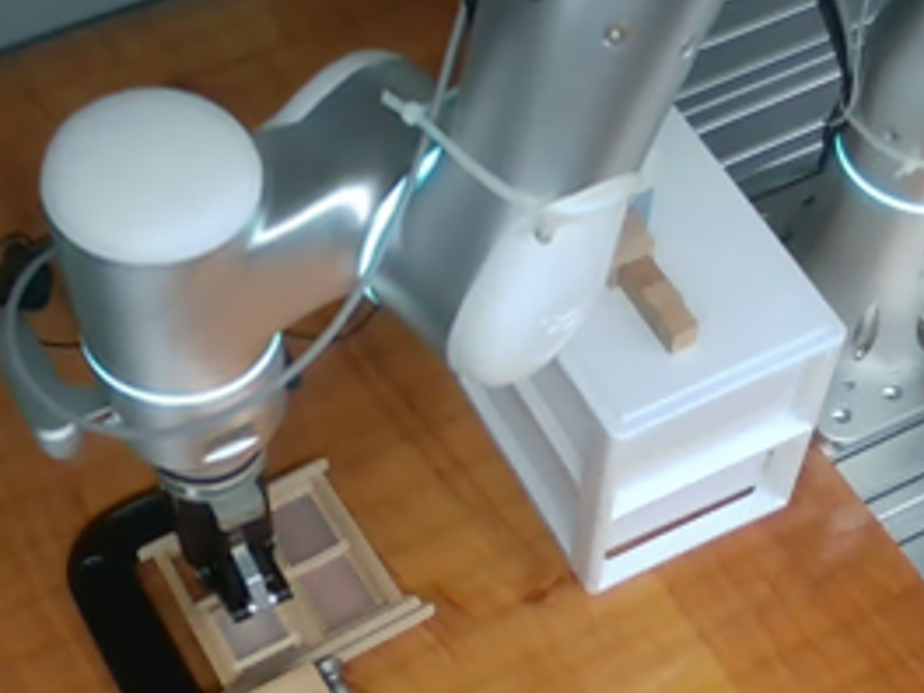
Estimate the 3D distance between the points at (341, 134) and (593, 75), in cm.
13.0
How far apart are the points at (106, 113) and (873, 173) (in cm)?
58.1
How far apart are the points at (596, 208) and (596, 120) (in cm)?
4.6
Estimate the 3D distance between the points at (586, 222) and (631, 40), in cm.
8.8
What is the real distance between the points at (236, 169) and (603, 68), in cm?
16.1
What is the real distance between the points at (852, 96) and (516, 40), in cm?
46.2
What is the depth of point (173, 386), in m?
0.785
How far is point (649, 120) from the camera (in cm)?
69.9
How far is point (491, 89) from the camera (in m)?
0.690
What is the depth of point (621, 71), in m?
0.669
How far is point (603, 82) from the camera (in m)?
0.671
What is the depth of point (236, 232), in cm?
71.0
